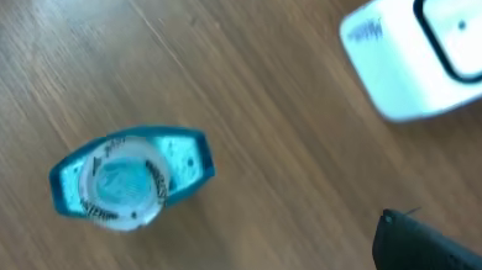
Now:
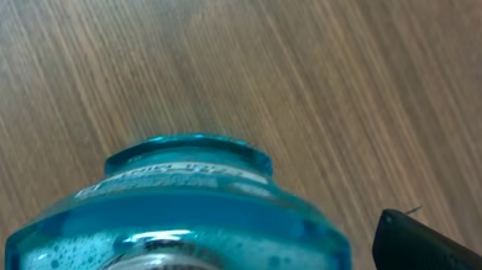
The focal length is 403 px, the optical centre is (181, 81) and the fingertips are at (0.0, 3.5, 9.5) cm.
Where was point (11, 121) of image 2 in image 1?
[8, 154]
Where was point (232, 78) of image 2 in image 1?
[155, 96]
